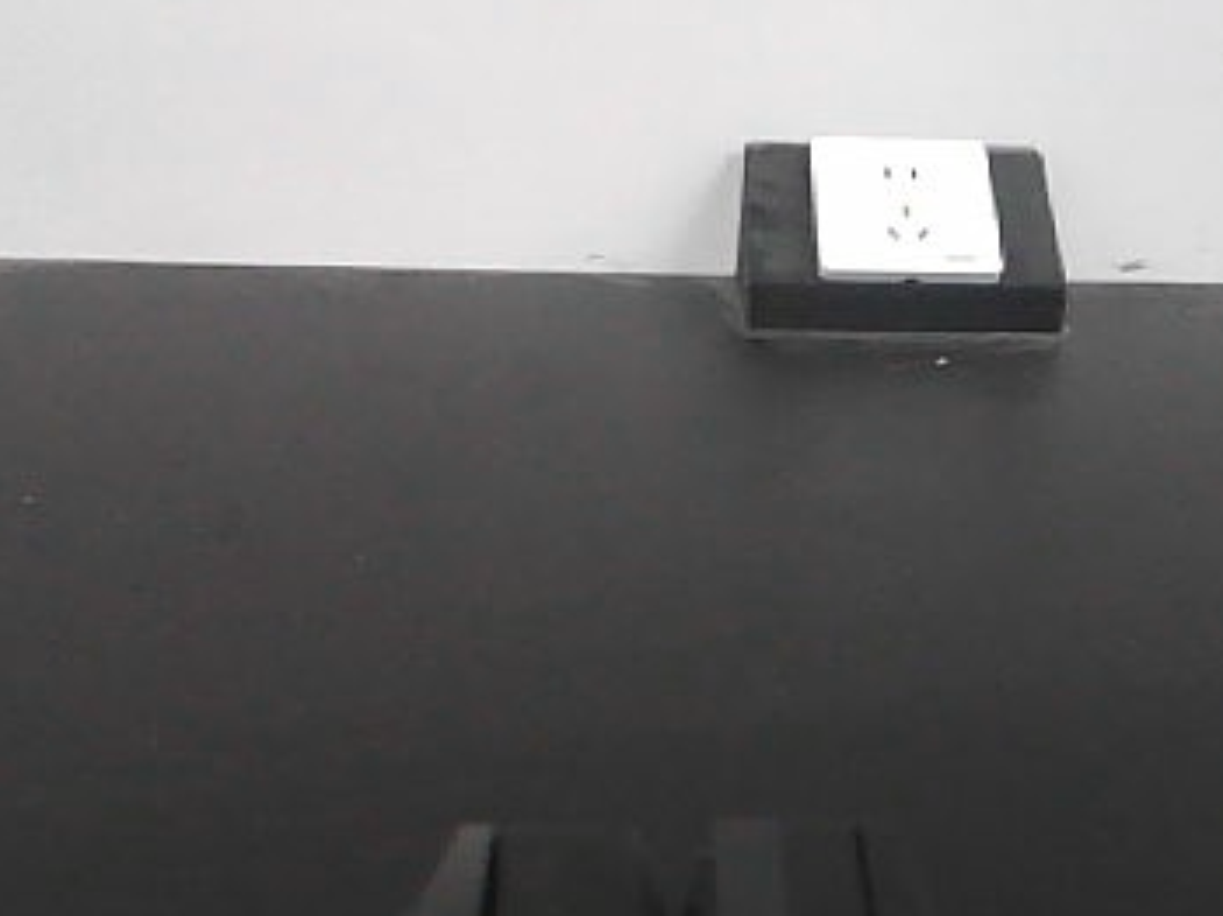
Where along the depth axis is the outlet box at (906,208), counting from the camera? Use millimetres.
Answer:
804 mm.
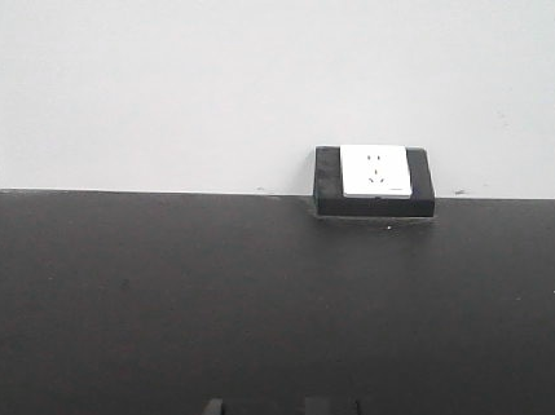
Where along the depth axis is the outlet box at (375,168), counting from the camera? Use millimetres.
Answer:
805 mm.
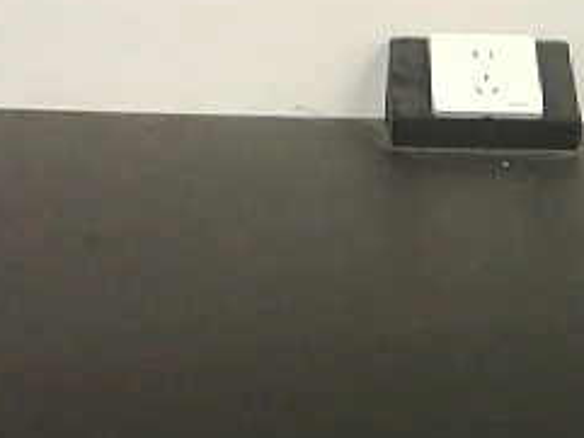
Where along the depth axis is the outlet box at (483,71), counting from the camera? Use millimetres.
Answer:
934 mm.
